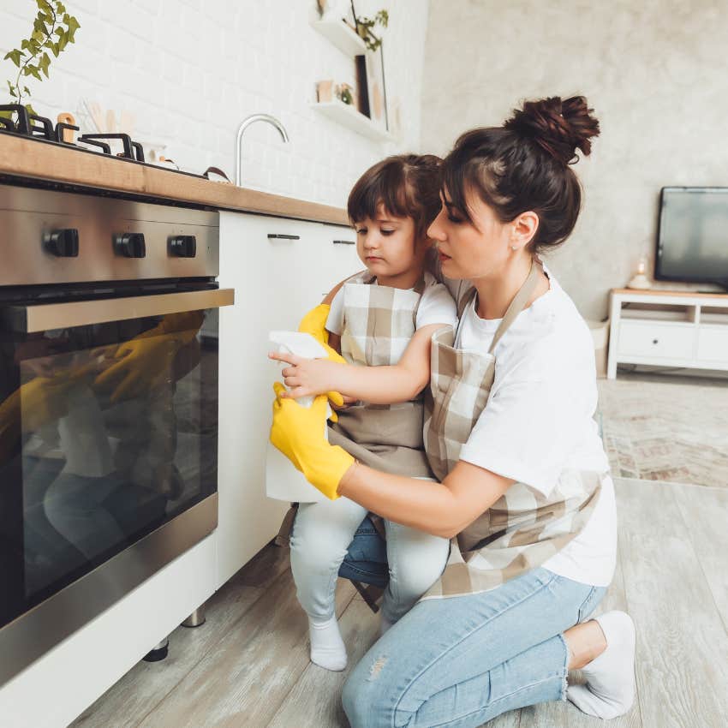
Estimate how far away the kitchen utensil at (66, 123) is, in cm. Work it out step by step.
Edges: (64, 112), (71, 143)
True span ≈ 6.9 cm
Span in pixels = √((71 - 64)² + (143 - 112)²) = 32 px
Focal length ≈ 700 px
Distance = focal length × true span / span in pixels = 700 × 6.9 / 32 = 150.9 cm
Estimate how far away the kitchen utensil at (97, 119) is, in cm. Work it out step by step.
Edges: (94, 102), (101, 132)
True span ≈ 7.4 cm
Span in pixels = √((101 - 94)² + (132 - 102)²) = 31 px
Distance = focal length × true span / span in pixels = 700 × 7.4 / 31 = 167.1 cm
